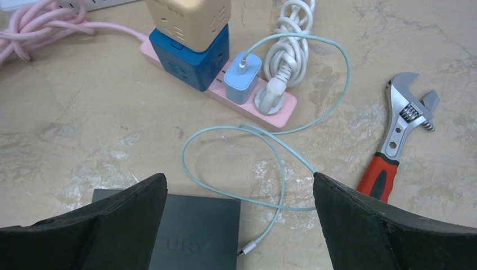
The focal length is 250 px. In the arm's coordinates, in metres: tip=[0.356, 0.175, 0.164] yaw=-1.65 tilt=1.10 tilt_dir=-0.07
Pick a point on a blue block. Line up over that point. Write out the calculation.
Blue block: at (194, 67)
Where the gripper would land: (243, 195)
Error right in the image ≈ -0.046 m
Error up in the image ≈ 0.114 m
Image right, in the arm's axes = (cos(yaw), sin(yaw)) = (cos(-1.65), sin(-1.65)) = (-0.079, -0.997)
Image up, in the arm's axes = (-sin(yaw), cos(yaw)) = (0.997, -0.079)
Move = error right × image right + error up × image up = -0.046 × (-0.079, -0.997) + 0.114 × (0.997, -0.079) = (0.117, 0.037) m
Goal = tip + move = (0.356, 0.175) + (0.117, 0.037) = (0.473, 0.212) m
Length of the move = √(0.117² + 0.037²) = 0.123 m
Lined up already (within 0.02 m)? 0.123 ≥ 0.02, so no
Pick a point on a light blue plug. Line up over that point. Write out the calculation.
Light blue plug: at (241, 82)
Where the gripper would land: (243, 195)
Error right in the image ≈ -0.001 m
Error up in the image ≈ 0.105 m
Image right, in the arm's axes = (cos(yaw), sin(yaw)) = (cos(-1.65), sin(-1.65)) = (-0.079, -0.997)
Image up, in the arm's axes = (-sin(yaw), cos(yaw)) = (0.997, -0.079)
Move = error right × image right + error up × image up = -0.001 × (-0.079, -0.997) + 0.105 × (0.997, -0.079) = (0.105, -0.007) m
Goal = tip + move = (0.356, 0.175) + (0.105, -0.007) = (0.461, 0.168) m
Length of the move = √(0.105² + (-0.007)²) = 0.105 m
Lined up already (within 0.02 m)? 0.105 ≥ 0.02, so no
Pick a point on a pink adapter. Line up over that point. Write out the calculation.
Pink adapter: at (274, 122)
Where the gripper would land: (243, 195)
Error right in the image ≈ 0.036 m
Error up in the image ≈ 0.080 m
Image right, in the arm's axes = (cos(yaw), sin(yaw)) = (cos(-1.65), sin(-1.65)) = (-0.079, -0.997)
Image up, in the arm's axes = (-sin(yaw), cos(yaw)) = (0.997, -0.079)
Move = error right × image right + error up × image up = 0.036 × (-0.079, -0.997) + 0.080 × (0.997, -0.079) = (0.077, -0.042) m
Goal = tip + move = (0.356, 0.175) + (0.077, -0.042) = (0.433, 0.133) m
Length of the move = √(0.077² + (-0.042)²) = 0.088 m
Lined up already (within 0.02 m)? 0.088 ≥ 0.02, so no
